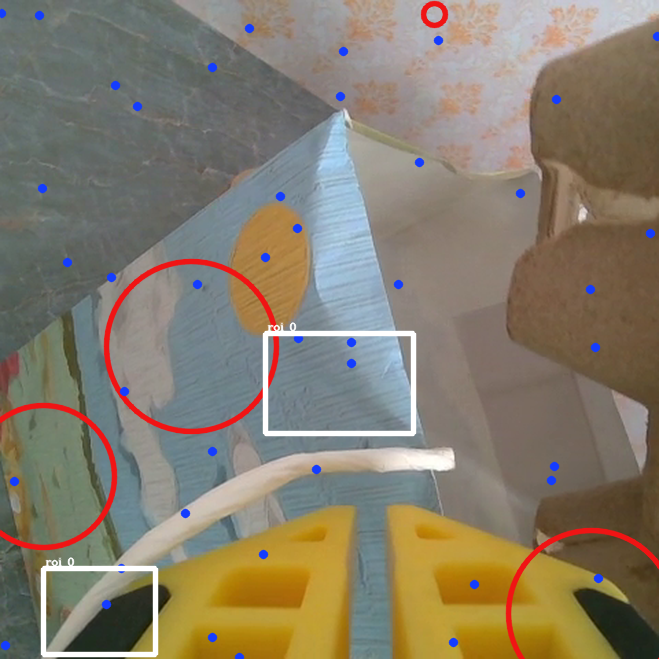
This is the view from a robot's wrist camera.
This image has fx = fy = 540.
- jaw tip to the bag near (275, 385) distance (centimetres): 5
